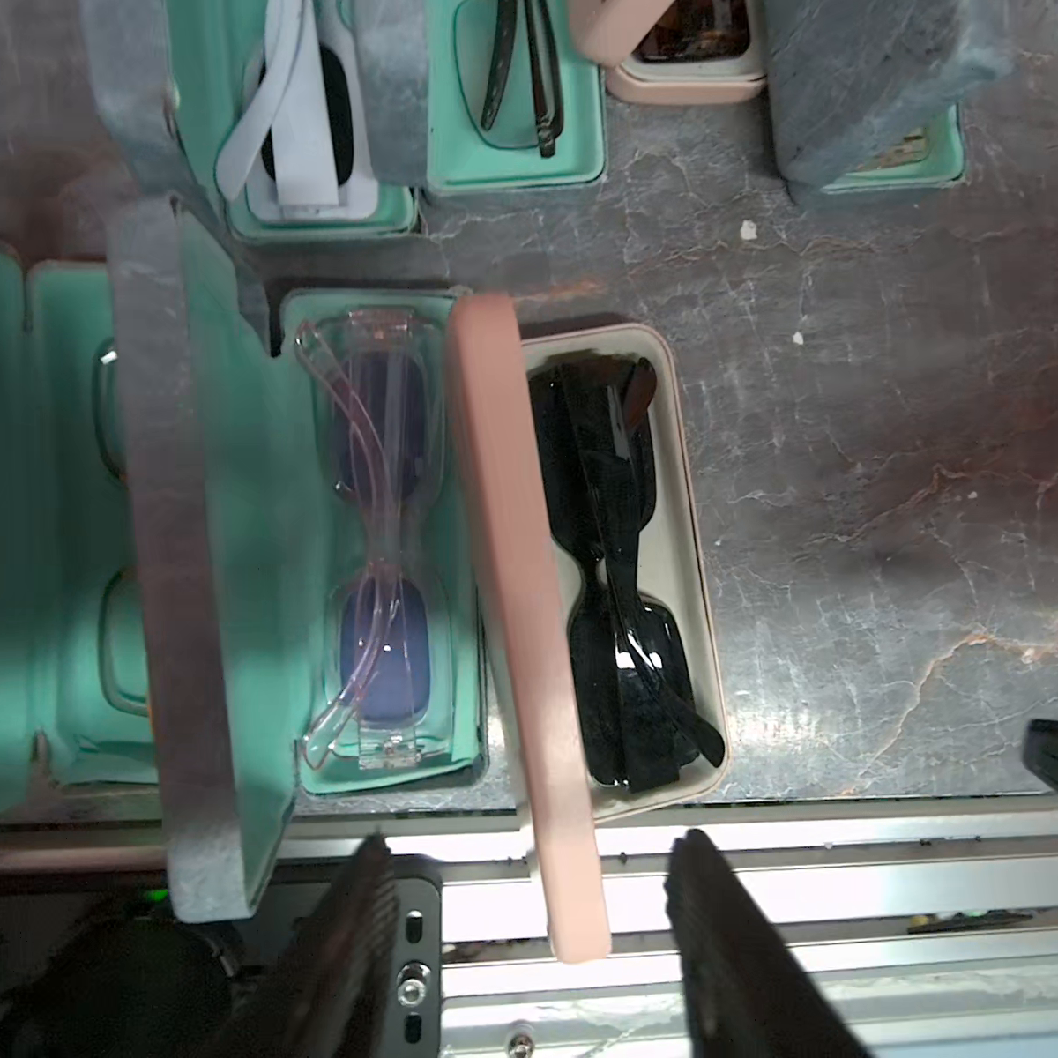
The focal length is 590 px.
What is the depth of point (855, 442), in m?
0.239
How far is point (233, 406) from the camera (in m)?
0.158
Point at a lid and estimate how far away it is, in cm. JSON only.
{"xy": [486, 358], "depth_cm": 13.8}
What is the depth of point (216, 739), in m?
0.138
